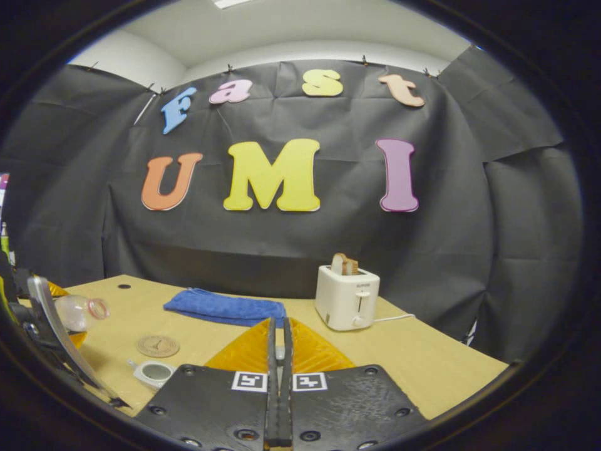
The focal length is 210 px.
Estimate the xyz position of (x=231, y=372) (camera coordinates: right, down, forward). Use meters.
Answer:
(-0.028, 0.073, 0.062)

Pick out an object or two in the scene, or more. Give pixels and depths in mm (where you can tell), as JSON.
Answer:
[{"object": "white toaster", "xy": [347, 296], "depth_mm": 428}, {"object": "folded blue towel", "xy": [225, 307], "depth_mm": 501}, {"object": "wooden table", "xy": [444, 363]}]

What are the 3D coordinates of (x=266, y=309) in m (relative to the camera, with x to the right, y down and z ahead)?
(-0.094, 0.272, 0.529)

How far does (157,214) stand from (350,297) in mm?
794

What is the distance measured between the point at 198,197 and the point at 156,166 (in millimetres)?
331

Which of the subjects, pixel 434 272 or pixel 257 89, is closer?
pixel 434 272

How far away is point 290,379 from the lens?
6.2 centimetres

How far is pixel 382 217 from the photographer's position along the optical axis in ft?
2.057

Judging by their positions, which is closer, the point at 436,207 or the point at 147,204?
the point at 436,207

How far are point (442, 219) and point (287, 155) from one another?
60.9cm

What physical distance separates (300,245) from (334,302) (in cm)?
26.7

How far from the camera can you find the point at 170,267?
26.49 inches

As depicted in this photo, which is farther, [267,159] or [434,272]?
[267,159]

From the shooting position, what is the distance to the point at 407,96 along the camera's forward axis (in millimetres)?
613

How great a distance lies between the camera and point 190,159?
725 mm

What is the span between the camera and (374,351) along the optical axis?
32.7 centimetres

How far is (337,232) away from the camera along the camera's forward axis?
651mm

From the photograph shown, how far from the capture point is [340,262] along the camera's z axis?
54.7cm
